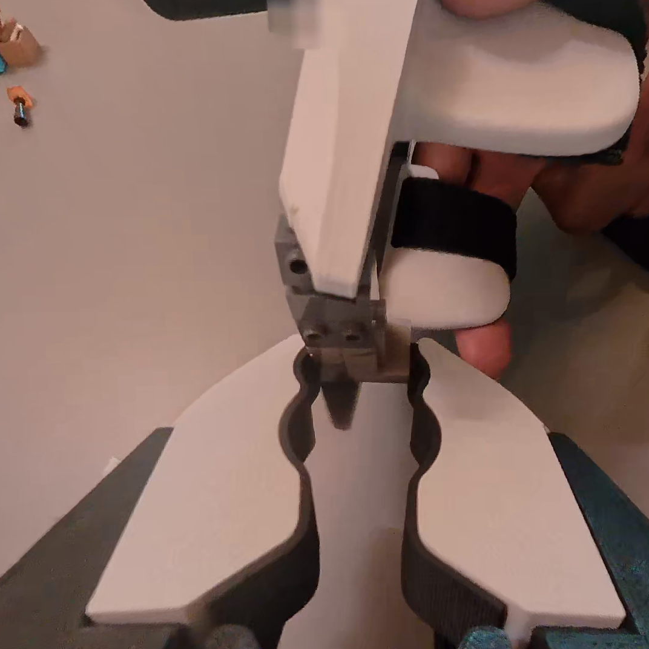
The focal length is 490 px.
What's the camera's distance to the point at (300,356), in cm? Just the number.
11.7
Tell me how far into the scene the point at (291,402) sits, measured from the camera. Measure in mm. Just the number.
101
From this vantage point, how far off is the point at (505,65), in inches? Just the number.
3.4
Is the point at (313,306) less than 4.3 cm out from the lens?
No
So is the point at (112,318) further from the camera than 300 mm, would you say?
No
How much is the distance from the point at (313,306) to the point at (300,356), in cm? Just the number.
2.4
